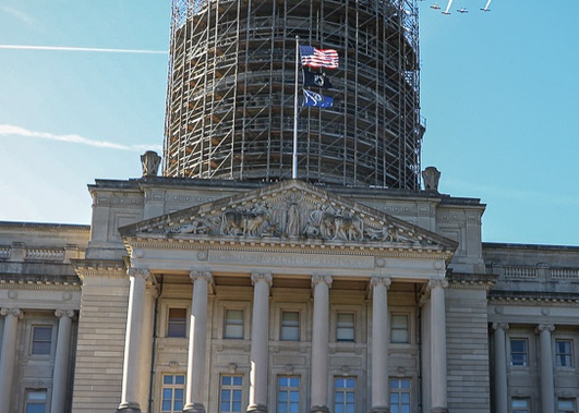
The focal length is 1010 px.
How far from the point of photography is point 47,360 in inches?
2387

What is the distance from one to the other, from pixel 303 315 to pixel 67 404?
14889mm

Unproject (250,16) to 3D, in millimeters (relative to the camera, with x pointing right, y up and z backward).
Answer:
(-2542, 12488, -68086)

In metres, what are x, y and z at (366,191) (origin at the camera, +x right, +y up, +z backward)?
(4.60, 0.91, -59.96)

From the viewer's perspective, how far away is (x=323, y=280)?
53580 millimetres

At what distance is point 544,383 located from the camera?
200 ft

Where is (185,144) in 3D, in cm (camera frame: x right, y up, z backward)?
(-690, 413, -6877)

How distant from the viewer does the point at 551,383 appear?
60.8 meters

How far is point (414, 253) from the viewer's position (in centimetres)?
5402

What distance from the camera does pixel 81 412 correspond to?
54.6 metres

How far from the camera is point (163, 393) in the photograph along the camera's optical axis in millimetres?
55394

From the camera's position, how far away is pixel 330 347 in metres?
56.4

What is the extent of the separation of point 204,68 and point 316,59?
1243 centimetres

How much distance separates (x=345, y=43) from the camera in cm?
6791

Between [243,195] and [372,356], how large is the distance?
11.0m

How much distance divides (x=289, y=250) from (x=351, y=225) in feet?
11.8

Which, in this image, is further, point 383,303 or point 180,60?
point 180,60

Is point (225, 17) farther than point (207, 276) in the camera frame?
Yes

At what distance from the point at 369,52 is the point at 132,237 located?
78.9ft

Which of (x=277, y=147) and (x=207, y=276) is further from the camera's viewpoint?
(x=277, y=147)

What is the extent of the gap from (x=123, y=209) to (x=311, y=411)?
17.6 m
